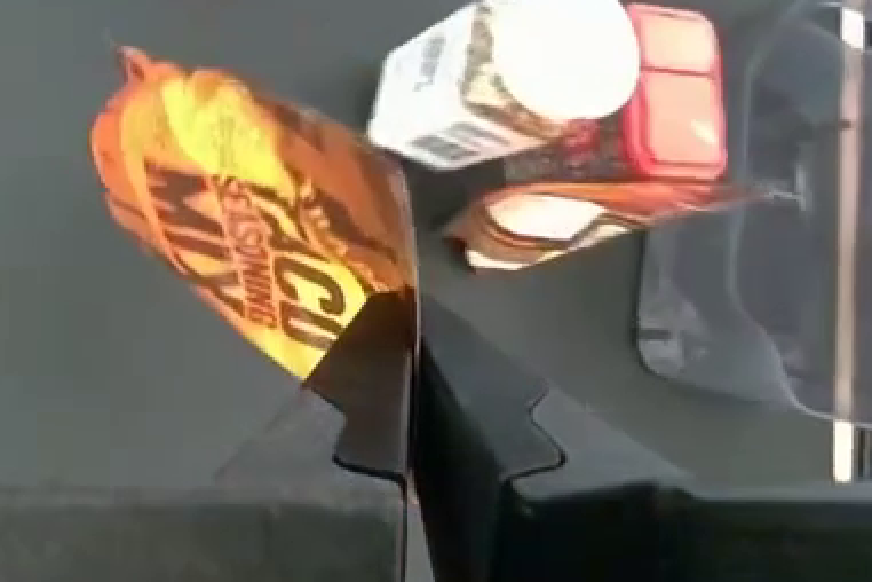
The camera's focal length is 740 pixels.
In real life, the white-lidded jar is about 11 cm long.
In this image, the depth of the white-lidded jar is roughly 23 cm.
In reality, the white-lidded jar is 5 cm wide.
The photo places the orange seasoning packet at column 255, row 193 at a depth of 12 cm.
